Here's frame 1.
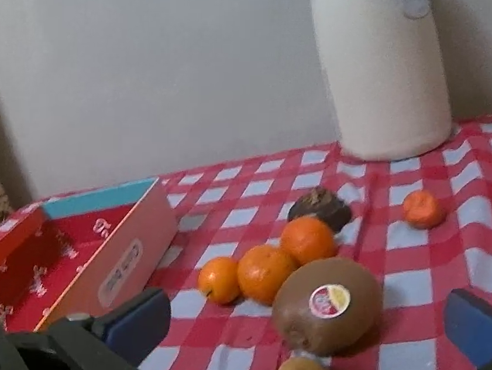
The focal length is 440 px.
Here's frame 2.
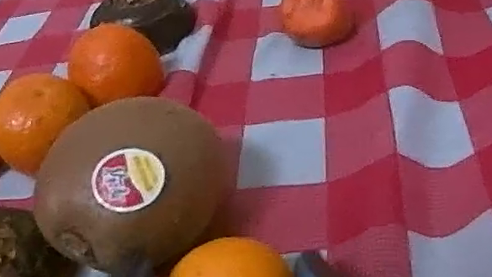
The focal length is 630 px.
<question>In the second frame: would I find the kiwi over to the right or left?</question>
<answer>Left</answer>
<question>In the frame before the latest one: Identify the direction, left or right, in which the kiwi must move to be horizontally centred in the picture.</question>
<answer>Left</answer>
